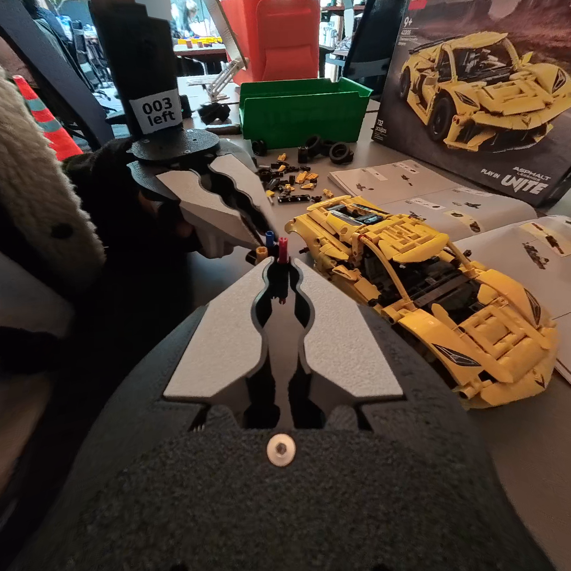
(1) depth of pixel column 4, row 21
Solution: roughly 666mm
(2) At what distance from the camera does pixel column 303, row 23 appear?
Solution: roughly 854mm
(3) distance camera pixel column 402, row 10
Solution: roughly 1339mm
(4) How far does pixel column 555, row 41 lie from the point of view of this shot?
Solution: roughly 305mm
